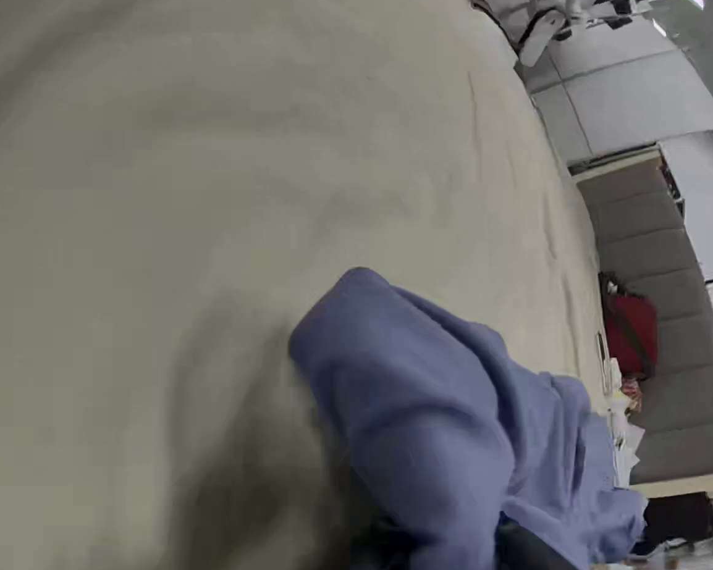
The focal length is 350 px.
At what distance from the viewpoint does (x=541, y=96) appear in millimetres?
2746

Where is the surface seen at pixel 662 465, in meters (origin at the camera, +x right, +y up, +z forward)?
(0.827, -0.481, 0.613)

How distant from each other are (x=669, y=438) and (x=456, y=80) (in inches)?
40.59

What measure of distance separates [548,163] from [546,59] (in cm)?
335.6

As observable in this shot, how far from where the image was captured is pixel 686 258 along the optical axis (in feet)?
2.490

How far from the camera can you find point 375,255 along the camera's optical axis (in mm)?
141

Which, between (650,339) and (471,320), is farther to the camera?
(650,339)

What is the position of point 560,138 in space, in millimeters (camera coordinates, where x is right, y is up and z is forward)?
(1625, 1339, 2520)

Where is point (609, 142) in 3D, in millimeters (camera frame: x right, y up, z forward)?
(1889, 1249, 2176)

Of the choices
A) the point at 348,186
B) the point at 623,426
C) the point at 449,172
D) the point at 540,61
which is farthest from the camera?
the point at 540,61

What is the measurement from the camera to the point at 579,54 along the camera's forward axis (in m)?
2.565

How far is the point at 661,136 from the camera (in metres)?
1.861

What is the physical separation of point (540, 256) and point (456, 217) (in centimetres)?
21.0

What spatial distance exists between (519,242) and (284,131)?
0.255 m

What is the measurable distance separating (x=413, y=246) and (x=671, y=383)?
1.026 metres

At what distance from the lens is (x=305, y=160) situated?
0.414ft

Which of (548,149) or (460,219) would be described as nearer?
(460,219)

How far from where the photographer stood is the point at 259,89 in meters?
0.117

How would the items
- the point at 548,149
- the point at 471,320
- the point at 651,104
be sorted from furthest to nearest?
the point at 651,104, the point at 548,149, the point at 471,320

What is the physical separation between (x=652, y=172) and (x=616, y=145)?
1655 mm

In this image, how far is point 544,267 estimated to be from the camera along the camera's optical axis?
358 millimetres

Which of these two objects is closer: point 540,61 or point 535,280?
point 535,280

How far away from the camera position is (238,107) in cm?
10.8
